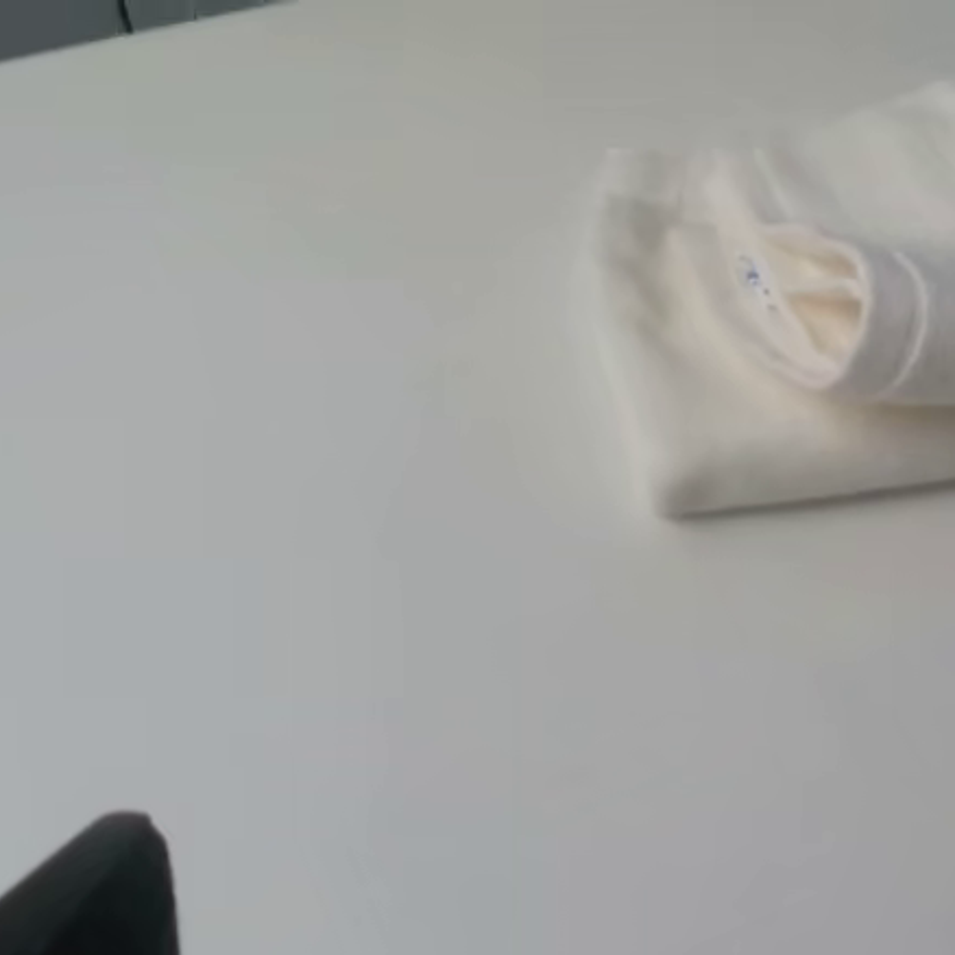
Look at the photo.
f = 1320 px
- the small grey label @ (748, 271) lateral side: Right
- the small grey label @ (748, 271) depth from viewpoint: 507 mm
